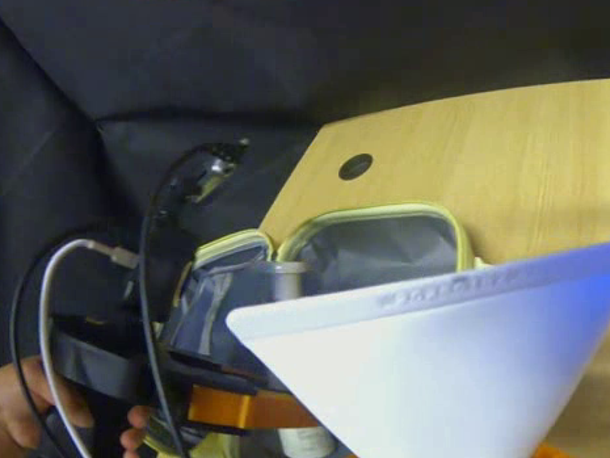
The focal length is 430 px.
Query: Estimate depth: point (530,314). No need to be exact.
Result: Around 6 centimetres.
Query: Say how far point (505,225) is from point (568,201). No need to be exact.
Result: Around 7 centimetres.
Query: Estimate the camera's range to point (505,225). No need to be exact.
Result: Around 40 centimetres.
Query: Range to point (566,126)? No need to be exact.
Result: Around 43 centimetres.
Query: In three-dimensional space, how far apart are point (530,314) and point (409,399)? No need to be exact.
Result: Around 3 centimetres.
